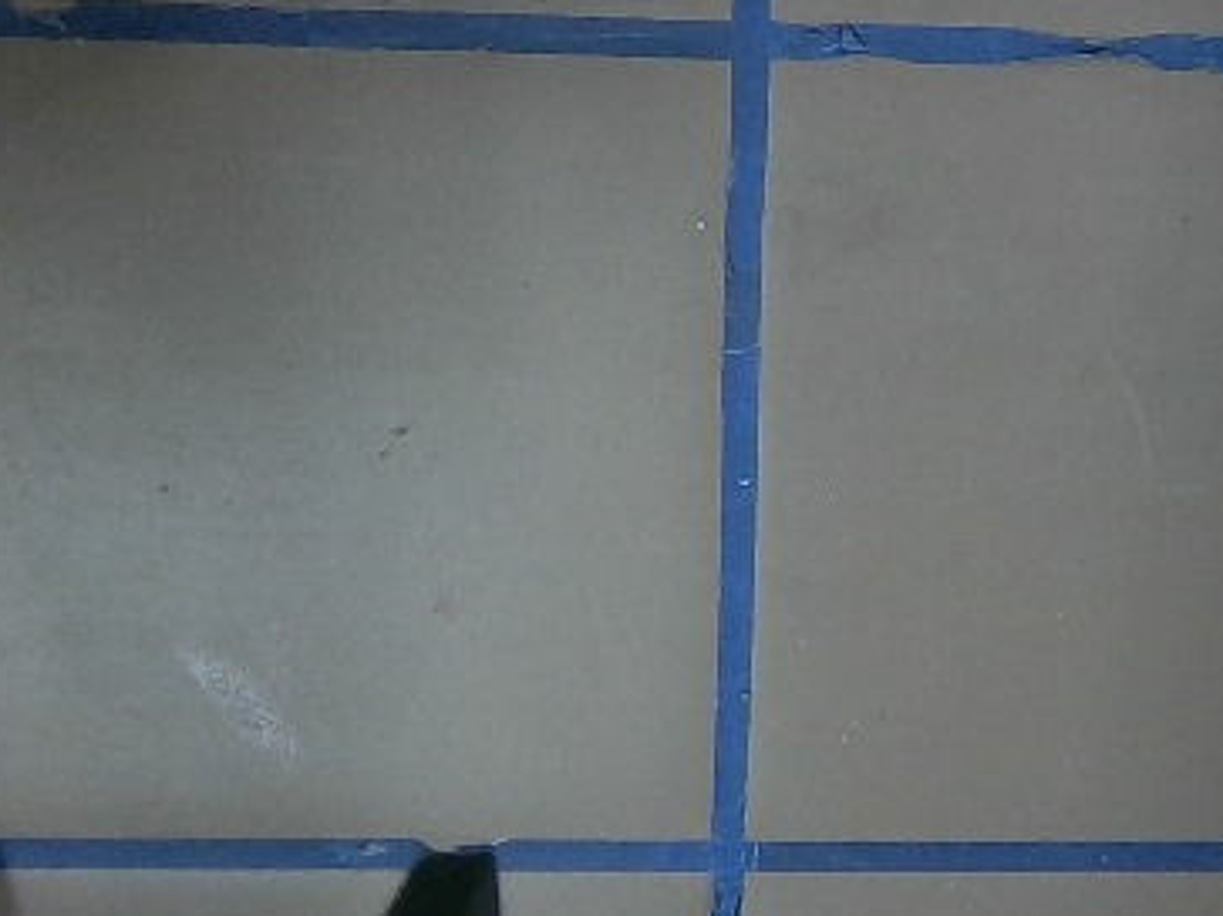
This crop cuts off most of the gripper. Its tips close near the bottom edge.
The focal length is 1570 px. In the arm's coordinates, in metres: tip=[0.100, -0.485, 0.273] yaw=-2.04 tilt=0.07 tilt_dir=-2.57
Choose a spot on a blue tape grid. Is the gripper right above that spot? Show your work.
Blue tape grid: at (742, 348)
Where the gripper would land: (837, 381)
Offset right in the image ~ -0.025 m
Offset up in the image ~ 0.010 m
Image right, in the arm's axes = (cos(yaw), sin(yaw)) = (cos(-2.04), sin(-2.04)) = (-0.452, -0.892)
Image up, in the arm's axes = (-sin(yaw), cos(yaw)) = (0.892, -0.452)
Move = offset right * image right + offset up * image up = -0.025 * (-0.452, -0.892) + 0.010 * (0.892, -0.452) = (0.020, 0.018) m
New position = tip + move = (0.100, -0.485) + (0.020, 0.018) = (0.120, -0.467) m
Distance to move = sqrt(0.020**2 + 0.018**2) = 0.027 m
Lined up (within 0.02 m)? 0.027 >= 0.02, so no
